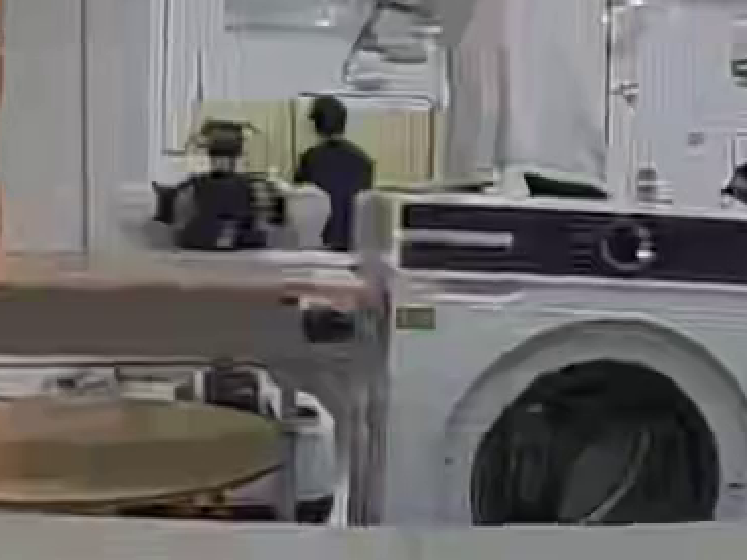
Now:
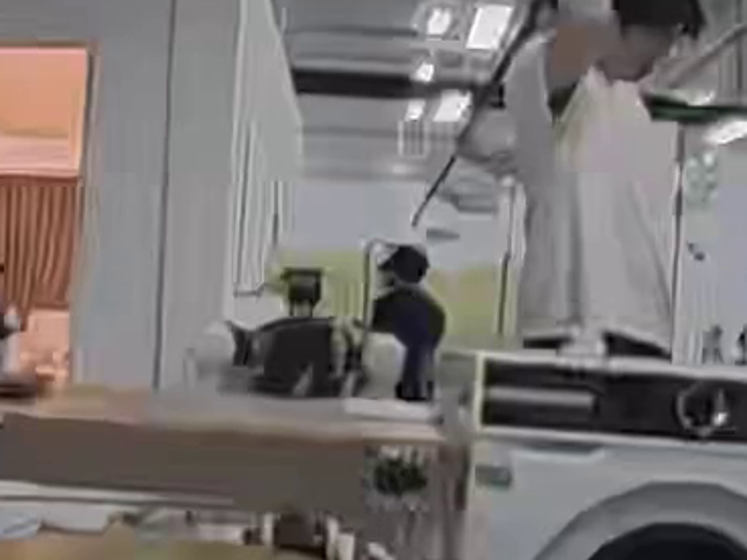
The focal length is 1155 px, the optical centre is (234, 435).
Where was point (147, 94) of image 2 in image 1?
out of view
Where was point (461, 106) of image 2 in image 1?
out of view
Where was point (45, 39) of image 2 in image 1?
out of view
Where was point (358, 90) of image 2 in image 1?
out of view
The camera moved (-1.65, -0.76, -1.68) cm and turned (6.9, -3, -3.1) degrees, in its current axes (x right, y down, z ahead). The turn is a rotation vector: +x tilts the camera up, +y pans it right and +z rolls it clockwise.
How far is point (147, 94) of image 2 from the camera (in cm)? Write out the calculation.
In image 1: out of view, so can't triangulate
Depth by eye ~ 631.6 cm
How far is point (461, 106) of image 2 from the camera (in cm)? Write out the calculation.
In image 1: out of view, so can't triangulate
Depth by eye ~ 878.2 cm
